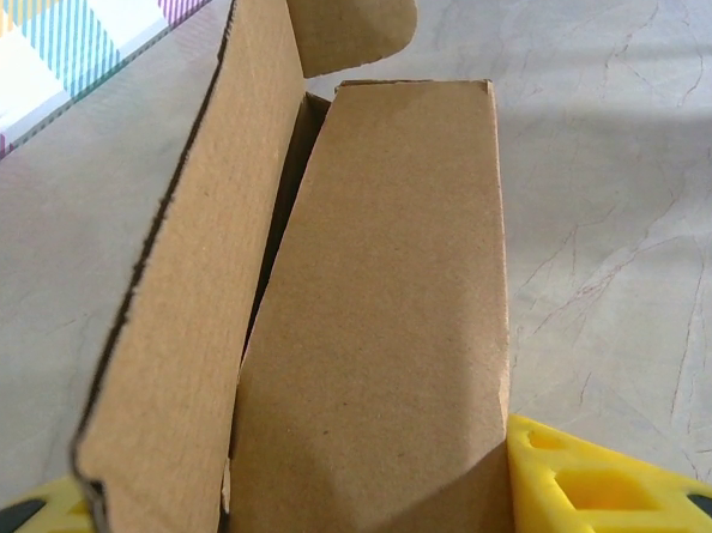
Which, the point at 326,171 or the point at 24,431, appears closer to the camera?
the point at 326,171

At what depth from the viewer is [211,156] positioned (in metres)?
0.073

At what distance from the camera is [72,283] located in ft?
1.148

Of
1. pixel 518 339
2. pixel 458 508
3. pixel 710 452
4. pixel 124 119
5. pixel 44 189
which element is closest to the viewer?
pixel 458 508

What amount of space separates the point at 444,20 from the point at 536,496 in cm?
52.0

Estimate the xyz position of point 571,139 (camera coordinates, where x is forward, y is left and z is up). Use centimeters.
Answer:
(34.2, -15.8, 9.3)

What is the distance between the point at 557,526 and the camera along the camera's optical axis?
57 millimetres

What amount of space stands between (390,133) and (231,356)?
0.078 meters

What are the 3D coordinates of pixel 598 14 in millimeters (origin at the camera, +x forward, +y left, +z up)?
(442, -230, 238)

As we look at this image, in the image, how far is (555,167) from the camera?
32.8 cm

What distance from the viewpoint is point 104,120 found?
49.8cm

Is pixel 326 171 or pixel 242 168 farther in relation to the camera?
pixel 326 171

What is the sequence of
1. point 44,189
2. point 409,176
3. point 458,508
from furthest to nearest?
1. point 44,189
2. point 409,176
3. point 458,508

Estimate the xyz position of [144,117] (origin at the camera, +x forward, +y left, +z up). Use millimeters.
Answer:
(486, 218, 153)

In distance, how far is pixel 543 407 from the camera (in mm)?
228

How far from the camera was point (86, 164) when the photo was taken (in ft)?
1.480

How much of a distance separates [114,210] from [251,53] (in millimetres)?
351

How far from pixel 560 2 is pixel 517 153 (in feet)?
0.783

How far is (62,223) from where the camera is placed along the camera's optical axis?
0.399m

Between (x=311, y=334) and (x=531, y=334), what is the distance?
0.194 metres

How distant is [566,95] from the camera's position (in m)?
0.376

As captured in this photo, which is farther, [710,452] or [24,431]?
[24,431]
